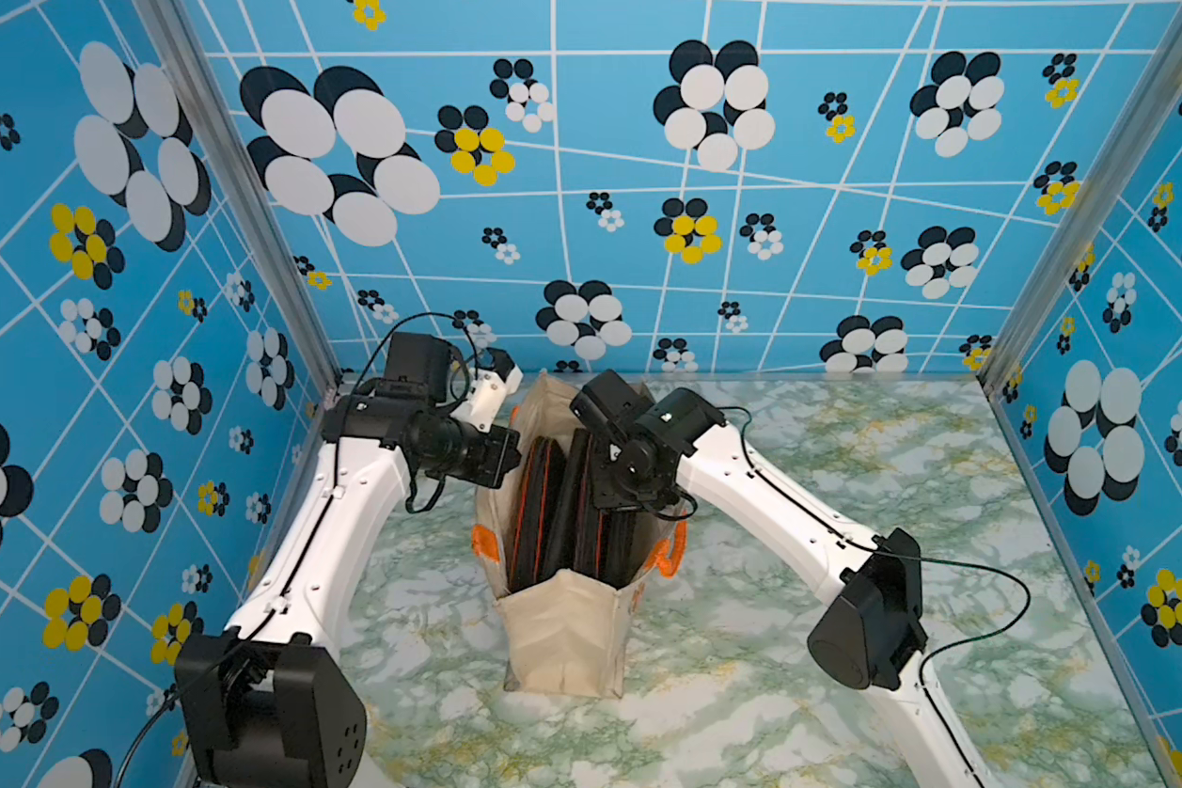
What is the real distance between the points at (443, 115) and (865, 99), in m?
0.55
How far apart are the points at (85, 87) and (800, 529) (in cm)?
83.0
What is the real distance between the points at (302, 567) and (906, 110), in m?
0.90
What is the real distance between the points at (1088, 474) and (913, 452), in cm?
23.8
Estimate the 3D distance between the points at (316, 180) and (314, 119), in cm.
8.9
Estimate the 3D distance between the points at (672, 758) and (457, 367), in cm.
52.7
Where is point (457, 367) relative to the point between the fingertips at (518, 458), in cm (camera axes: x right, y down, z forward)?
-3.9, -9.5, -15.1
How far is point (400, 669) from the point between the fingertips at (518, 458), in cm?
32.8
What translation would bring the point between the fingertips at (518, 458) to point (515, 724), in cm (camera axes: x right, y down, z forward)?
-0.6, 32.9, 1.8
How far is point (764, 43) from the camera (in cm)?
85.2
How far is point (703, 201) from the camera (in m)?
1.01
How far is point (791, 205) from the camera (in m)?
1.01
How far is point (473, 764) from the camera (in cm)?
82.7
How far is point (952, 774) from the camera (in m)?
0.62
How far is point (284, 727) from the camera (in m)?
0.43
